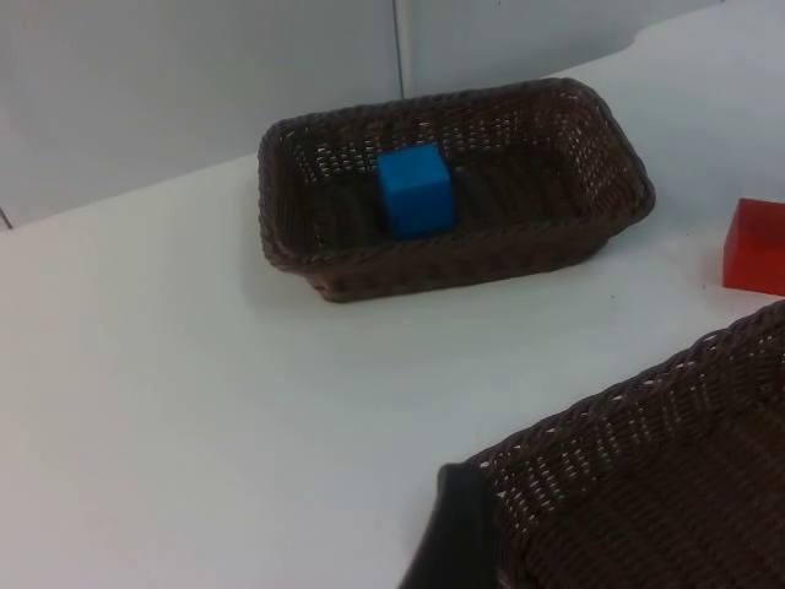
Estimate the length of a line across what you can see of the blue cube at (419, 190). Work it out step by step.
Physical size ~ 5.5 cm
Edge pixels: (383, 198), (451, 185)
Size in pixels = sqrt((451 - 383)**2 + (198 - 185)**2) = 69 px
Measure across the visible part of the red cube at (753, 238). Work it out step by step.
Physical size ~ 6.9 cm
Edge pixels: (753, 199), (753, 291)
Size in pixels = 291 - 199 = 92 px
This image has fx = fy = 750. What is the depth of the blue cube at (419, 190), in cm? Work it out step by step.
Depth = focal length * physical size / size in pixels = 750 * 5.5 / 69 = 59.8 cm
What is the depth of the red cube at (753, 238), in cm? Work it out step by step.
Depth = focal length * physical size / size in pixels = 750 * 6.9 / 92 = 56.2 cm
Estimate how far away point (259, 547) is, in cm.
46.8
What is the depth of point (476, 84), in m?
0.80
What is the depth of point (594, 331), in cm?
56.0
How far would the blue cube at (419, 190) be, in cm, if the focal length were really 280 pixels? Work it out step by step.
Depth = focal length * physical size / size in pixels = 280 * 5.5 / 69 = 22.3 cm
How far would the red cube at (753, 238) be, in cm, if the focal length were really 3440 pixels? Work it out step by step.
Depth = focal length * physical size / size in pixels = 3440 * 6.9 / 92 = 258.0 cm
